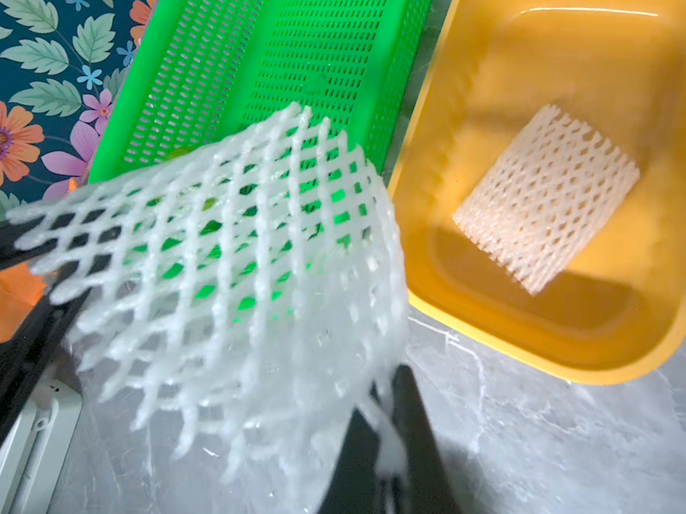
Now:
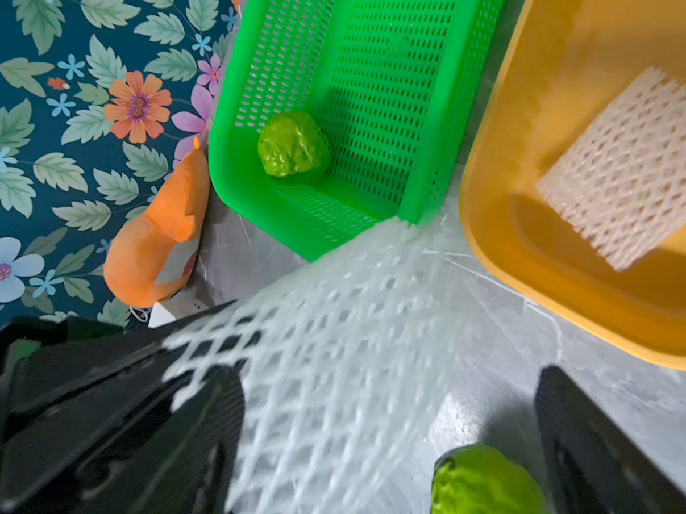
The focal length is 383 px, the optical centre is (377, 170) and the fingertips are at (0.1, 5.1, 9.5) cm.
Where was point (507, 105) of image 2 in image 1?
[423, 139]
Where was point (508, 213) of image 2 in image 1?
[427, 246]
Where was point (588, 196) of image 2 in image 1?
[502, 223]
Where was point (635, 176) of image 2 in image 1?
[541, 202]
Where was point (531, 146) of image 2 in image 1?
[446, 178]
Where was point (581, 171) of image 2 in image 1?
[494, 199]
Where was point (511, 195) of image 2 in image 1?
[429, 227]
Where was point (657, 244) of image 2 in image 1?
[564, 266]
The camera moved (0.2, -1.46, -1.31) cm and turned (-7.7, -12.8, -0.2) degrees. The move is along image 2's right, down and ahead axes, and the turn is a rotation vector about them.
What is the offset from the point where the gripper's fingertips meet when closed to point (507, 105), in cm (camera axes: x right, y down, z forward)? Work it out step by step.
Same point in image 1: (423, 139)
Lens distortion: small, but non-square pixels can throw off triangulation
Depth by eye ≈ 25.6 cm
Right of the camera ≈ 8.7 cm
Down from the camera ≈ -4.0 cm
From the fingertips = (right, down, depth) - fingertips = (8.7, -4.0, 25.6) - (0.1, 5.1, 9.5) = (8.6, -9.1, 16.1) cm
Is that point where the fingertips would close? no
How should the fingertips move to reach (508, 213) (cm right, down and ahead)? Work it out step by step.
Same point in image 1: (427, 246)
Lens distortion: small, but non-square pixels can throw off triangulation
Depth by eye ≈ 28.5 cm
Right of the camera ≈ 9.8 cm
Down from the camera ≈ 3.0 cm
From the fingertips = (right, down, depth) - fingertips = (9.8, 3.0, 28.5) - (0.1, 5.1, 9.5) = (9.7, -2.1, 19.0) cm
Is that point where the fingertips would close? no
